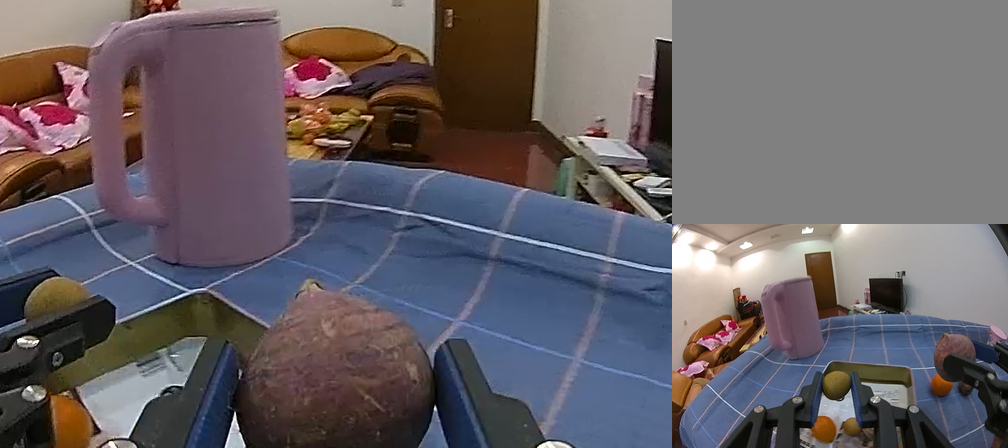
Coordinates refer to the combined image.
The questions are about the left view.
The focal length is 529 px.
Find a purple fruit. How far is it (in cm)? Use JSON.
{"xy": [335, 397], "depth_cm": 9.8}
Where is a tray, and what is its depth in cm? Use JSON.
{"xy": [188, 310], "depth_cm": 31.4}
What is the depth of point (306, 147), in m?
2.111
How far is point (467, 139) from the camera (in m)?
4.027
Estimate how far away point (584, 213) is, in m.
0.388
